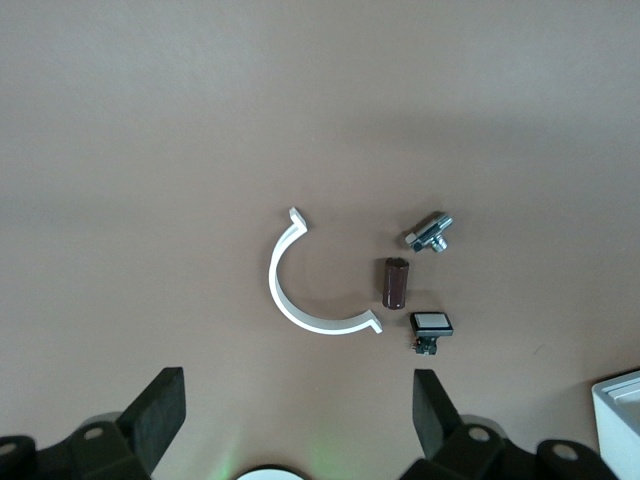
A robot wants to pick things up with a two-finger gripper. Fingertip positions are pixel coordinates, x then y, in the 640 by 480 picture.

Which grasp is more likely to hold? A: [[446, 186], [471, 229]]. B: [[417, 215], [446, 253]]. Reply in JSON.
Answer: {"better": "B", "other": "misses"}

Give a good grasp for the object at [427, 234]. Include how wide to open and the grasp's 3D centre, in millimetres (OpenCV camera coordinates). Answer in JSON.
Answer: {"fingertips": [[419, 218], [444, 251]], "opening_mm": 57, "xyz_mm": [135, -11, 480]}

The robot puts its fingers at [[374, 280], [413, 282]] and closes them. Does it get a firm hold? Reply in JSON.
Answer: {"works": true}

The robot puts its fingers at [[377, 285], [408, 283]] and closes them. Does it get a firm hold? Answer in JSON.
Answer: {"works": true}

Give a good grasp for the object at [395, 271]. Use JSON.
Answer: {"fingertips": [[375, 281], [412, 281]]}

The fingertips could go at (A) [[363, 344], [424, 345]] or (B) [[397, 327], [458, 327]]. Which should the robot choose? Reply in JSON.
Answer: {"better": "B", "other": "finger_hits_object"}

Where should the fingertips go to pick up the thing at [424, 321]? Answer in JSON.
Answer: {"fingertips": [[395, 328], [460, 327]]}

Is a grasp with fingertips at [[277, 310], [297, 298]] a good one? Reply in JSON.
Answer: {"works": true}

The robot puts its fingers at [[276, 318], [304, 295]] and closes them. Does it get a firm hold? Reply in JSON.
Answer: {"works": true}

